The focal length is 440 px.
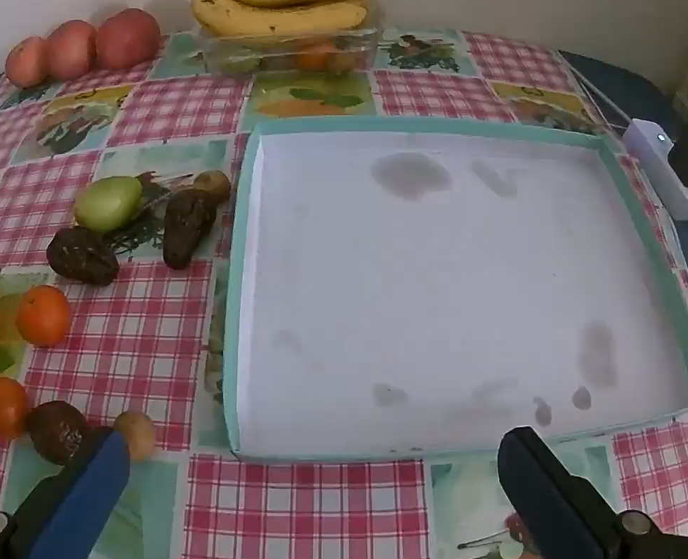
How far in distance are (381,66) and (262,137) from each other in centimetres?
19.3

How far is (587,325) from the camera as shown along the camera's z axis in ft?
0.828

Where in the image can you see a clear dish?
(362, 35)

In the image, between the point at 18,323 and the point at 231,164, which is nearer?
the point at 18,323

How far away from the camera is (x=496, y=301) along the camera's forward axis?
0.259 metres

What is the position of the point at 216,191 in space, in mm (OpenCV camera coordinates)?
(-87, -61, 287)

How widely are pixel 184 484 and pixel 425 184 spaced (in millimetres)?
251

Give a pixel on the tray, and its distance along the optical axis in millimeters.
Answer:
(243, 272), 237 millimeters

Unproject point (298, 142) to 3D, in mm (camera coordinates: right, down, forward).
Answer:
(-33, -103, 314)

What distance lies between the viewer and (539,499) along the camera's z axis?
0.078m

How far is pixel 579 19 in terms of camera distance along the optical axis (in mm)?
453

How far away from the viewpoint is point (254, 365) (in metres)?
0.232

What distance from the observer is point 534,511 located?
8.0 centimetres

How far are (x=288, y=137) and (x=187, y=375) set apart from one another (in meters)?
0.185

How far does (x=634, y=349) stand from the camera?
244 mm

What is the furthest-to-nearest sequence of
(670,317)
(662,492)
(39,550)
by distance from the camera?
(670,317), (662,492), (39,550)

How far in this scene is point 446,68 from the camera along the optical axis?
42.5 centimetres

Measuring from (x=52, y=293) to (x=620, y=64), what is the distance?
73.2cm

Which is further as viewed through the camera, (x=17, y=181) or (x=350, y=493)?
(x=17, y=181)
